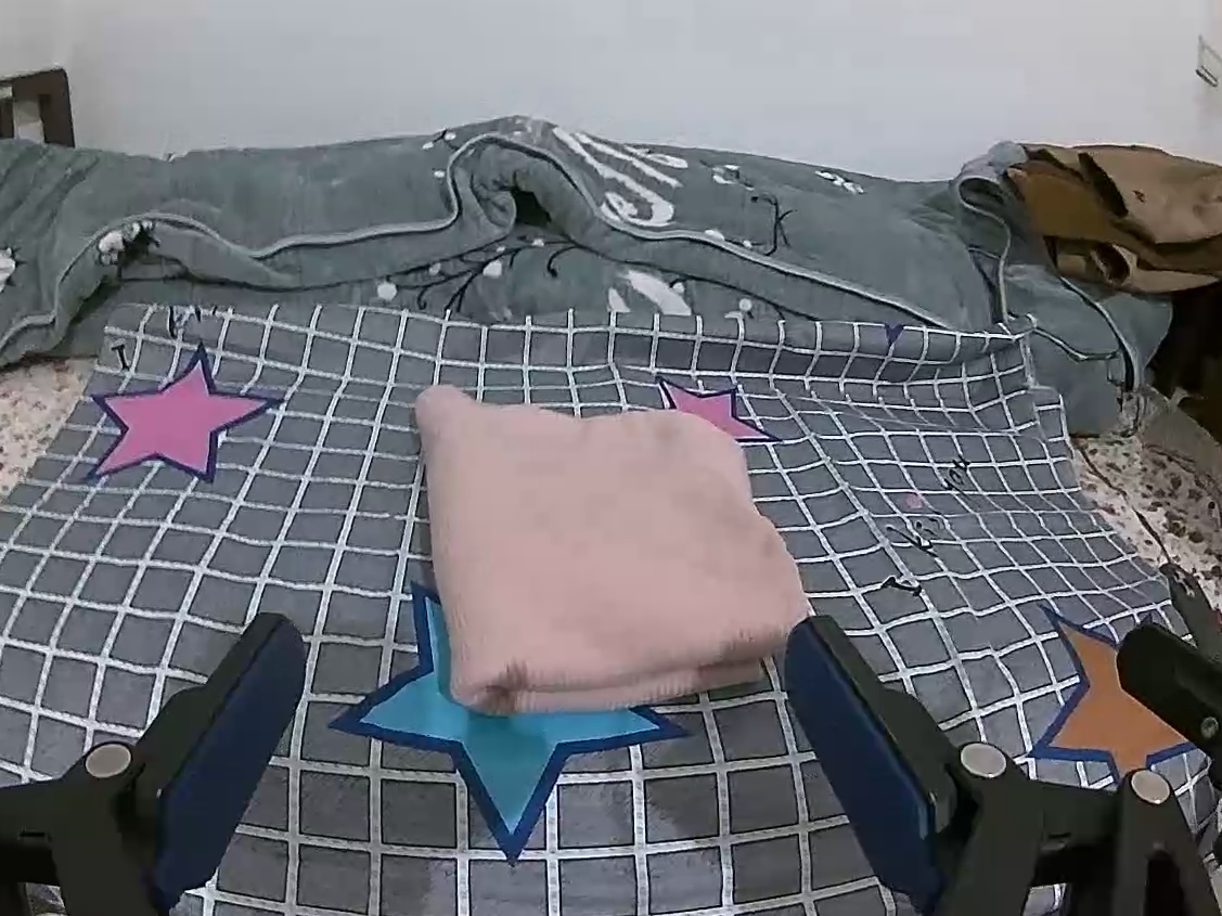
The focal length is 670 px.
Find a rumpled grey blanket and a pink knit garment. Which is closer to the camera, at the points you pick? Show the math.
Rumpled grey blanket: pixel (446, 231), depth ≈ 66.5 cm
Pink knit garment: pixel (599, 544), depth ≈ 36.1 cm
Compare the depths: 36.1 < 66.5
Closer: pink knit garment
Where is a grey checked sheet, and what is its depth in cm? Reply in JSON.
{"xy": [230, 554], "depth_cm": 39.5}
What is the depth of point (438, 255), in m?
0.666
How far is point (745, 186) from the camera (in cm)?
78.4
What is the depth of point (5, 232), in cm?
58.4
